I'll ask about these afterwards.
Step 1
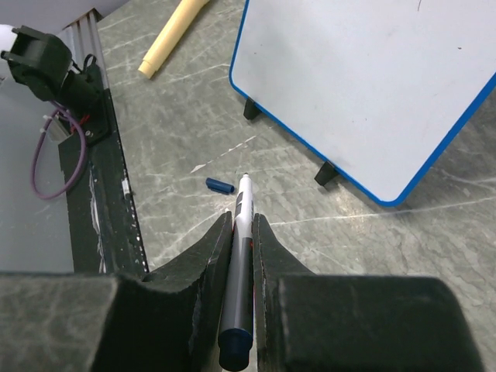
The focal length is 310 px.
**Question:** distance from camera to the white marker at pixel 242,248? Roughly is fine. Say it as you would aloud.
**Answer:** twelve centimetres

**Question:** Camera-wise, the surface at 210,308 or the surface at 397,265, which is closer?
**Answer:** the surface at 210,308

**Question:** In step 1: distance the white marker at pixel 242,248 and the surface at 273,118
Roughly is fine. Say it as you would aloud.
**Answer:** thirty-one centimetres

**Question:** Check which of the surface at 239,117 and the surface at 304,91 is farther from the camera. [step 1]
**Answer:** the surface at 239,117

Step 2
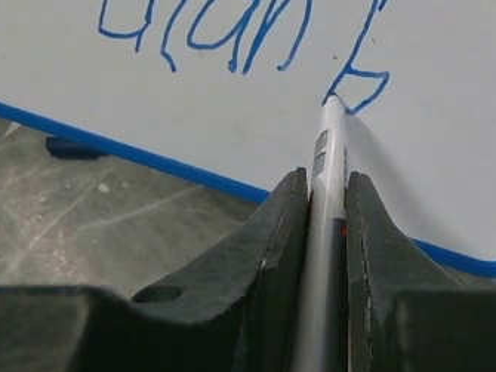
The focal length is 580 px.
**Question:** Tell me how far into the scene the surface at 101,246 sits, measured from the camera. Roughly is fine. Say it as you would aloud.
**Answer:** forty-four centimetres

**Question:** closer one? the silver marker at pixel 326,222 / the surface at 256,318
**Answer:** the surface at 256,318

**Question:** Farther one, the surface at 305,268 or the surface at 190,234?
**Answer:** the surface at 190,234

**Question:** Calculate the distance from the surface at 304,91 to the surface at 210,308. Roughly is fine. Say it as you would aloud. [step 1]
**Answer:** thirty-three centimetres

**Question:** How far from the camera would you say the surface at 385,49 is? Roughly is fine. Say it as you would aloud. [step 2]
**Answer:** nineteen centimetres

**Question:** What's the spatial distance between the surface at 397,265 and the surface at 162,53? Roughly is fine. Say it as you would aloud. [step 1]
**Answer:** fifty-one centimetres

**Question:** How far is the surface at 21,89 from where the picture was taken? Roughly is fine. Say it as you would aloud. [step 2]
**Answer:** twenty-five centimetres

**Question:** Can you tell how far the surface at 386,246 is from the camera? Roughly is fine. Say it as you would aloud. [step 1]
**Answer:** thirty-three centimetres

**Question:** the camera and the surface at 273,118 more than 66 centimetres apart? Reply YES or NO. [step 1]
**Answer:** NO

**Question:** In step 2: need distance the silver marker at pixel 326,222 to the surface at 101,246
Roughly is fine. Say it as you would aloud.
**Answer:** thirty-three centimetres

